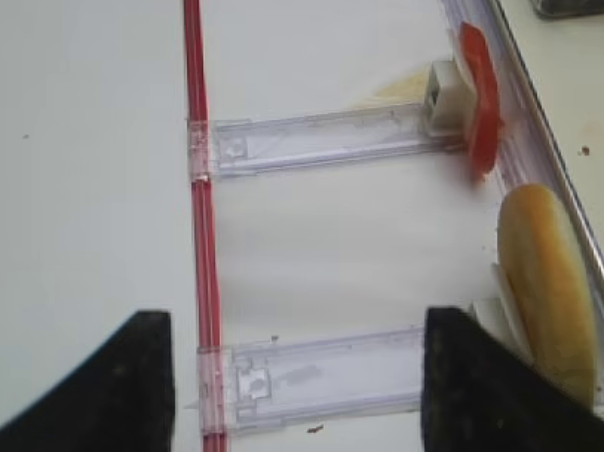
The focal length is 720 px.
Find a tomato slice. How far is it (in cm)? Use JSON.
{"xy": [486, 126], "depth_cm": 35.3}
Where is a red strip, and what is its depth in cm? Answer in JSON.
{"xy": [205, 242], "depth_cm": 37.7}
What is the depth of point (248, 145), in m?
0.410
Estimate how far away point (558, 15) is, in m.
0.452
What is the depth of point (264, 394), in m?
0.332
